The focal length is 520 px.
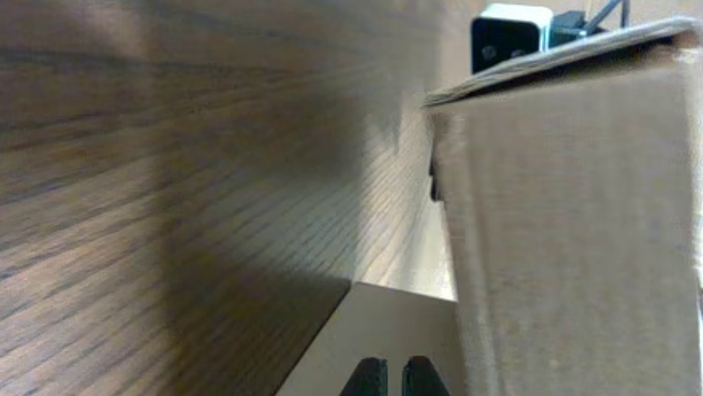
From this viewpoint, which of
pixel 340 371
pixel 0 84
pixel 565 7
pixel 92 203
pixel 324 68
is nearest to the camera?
pixel 0 84

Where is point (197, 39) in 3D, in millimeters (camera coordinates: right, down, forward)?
(-36, -37, 126)

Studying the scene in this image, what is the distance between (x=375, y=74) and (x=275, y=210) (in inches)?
5.00

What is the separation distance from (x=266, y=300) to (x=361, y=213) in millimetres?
122

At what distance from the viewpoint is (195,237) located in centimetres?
14.0

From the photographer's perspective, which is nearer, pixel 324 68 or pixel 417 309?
pixel 324 68

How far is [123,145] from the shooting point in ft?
0.356

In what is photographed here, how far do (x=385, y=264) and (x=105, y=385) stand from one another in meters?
0.299

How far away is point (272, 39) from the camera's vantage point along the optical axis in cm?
16.3

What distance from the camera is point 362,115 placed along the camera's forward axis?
10.78 inches

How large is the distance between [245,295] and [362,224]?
0.146 metres

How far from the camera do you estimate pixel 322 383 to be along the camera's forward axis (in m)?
0.221

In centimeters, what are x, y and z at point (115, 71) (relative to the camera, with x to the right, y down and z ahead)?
(-4.5, -2.4, 10.3)

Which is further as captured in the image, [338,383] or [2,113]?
[338,383]

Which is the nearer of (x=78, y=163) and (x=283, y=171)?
(x=78, y=163)

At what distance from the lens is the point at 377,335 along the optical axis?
10.05 inches

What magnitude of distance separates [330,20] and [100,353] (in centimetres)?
14.7

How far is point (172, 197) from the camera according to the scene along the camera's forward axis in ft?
0.418

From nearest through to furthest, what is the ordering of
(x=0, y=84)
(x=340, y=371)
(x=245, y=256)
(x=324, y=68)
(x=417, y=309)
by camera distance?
(x=0, y=84)
(x=245, y=256)
(x=324, y=68)
(x=340, y=371)
(x=417, y=309)

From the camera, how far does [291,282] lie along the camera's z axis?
21.4 cm

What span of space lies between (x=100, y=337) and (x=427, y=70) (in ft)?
1.254

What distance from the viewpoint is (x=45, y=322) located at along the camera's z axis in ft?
0.318

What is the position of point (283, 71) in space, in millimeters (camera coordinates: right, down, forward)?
(-22, -42, 175)
